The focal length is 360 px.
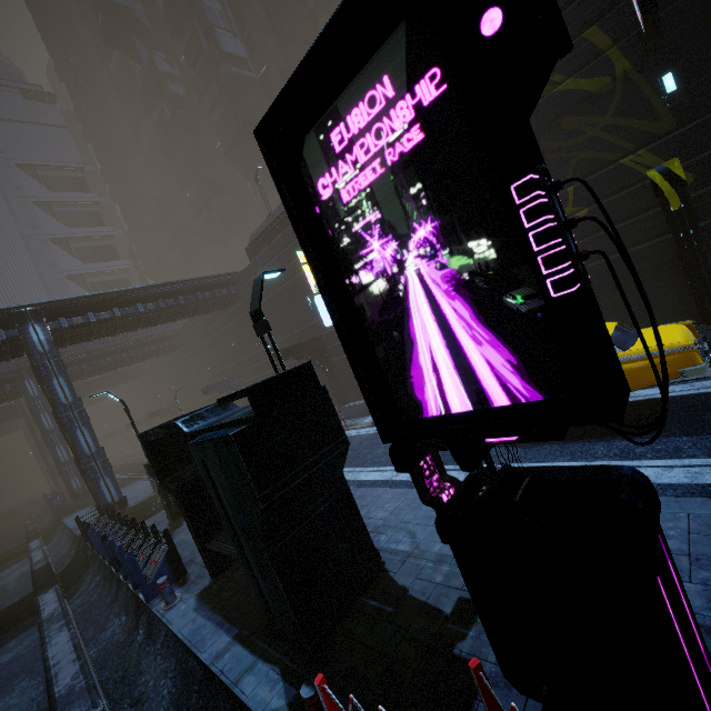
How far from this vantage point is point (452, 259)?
100 inches

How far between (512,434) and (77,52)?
9506cm

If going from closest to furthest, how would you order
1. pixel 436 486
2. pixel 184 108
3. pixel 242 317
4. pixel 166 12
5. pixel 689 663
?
pixel 689 663 < pixel 436 486 < pixel 242 317 < pixel 166 12 < pixel 184 108

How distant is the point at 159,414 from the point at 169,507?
33484mm

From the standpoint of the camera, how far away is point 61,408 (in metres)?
18.9

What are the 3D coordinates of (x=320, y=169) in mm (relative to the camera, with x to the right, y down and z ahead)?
(-301, -1600, 3057)

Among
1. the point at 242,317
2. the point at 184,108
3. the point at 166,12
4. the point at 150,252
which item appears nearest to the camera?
the point at 242,317

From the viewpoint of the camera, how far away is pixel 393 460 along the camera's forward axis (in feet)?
10.9

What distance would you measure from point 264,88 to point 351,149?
47911mm

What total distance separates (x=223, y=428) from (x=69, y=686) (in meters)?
7.05

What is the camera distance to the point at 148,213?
2525 inches

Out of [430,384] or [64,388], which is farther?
[64,388]

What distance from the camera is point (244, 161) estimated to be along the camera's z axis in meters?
41.8

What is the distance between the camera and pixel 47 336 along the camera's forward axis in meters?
19.3

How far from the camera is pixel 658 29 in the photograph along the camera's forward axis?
9.56 m

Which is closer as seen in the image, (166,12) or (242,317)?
(242,317)

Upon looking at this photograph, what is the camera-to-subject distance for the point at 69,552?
1844 centimetres

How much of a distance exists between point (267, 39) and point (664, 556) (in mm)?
52847

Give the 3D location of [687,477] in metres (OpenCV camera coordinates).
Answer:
(5.10, 1.87, 5.46)

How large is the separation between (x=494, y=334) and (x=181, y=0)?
56766 mm

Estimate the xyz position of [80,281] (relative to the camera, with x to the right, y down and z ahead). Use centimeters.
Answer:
(-4302, -1156, 5562)

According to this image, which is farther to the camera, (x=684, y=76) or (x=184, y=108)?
(x=184, y=108)

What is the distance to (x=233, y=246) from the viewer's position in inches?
2042
